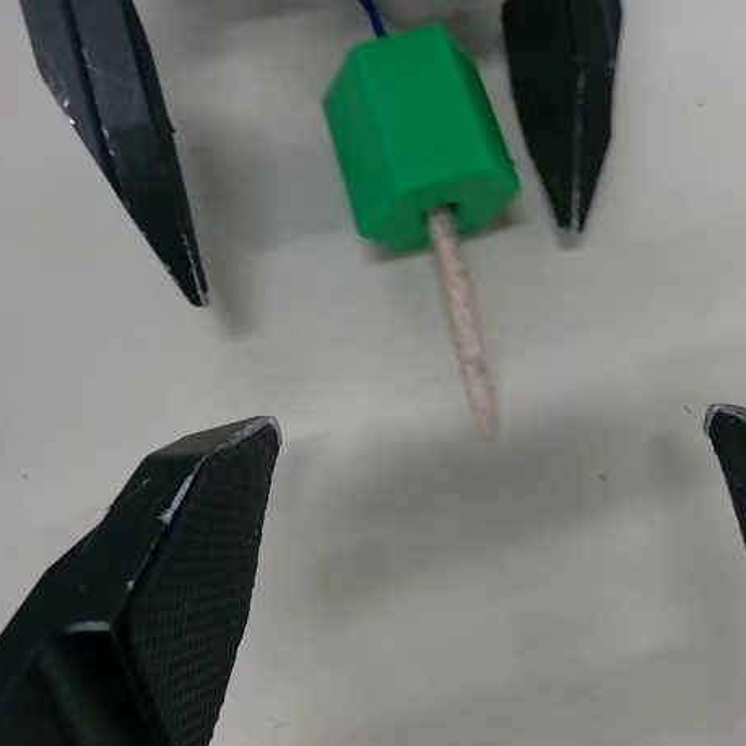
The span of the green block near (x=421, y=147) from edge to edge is 3.0 cm.
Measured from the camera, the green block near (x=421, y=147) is 11.0 cm away.
